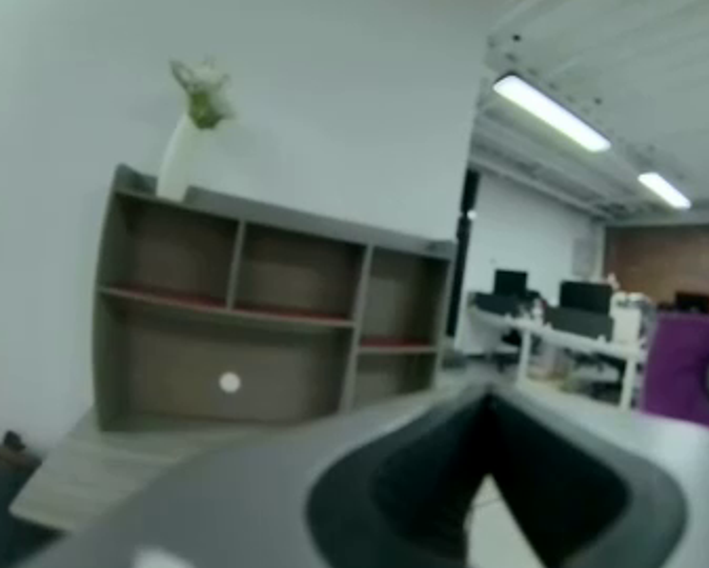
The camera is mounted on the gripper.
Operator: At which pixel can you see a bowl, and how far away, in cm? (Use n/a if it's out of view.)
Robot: n/a
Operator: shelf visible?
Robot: Yes.
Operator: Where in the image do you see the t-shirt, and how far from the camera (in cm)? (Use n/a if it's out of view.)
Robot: n/a
